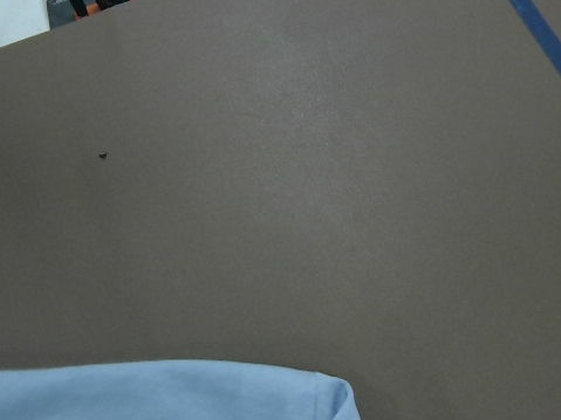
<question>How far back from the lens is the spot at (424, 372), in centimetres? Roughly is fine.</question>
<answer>21 cm</answer>
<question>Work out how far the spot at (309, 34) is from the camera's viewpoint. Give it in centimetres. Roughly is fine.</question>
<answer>27 cm</answer>
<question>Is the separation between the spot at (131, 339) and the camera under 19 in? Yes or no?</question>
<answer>Yes</answer>
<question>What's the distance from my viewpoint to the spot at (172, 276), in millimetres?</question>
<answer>228 mm</answer>
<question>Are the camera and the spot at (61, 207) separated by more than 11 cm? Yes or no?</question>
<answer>Yes</answer>
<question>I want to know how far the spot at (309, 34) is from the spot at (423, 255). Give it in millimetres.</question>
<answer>124 mm</answer>
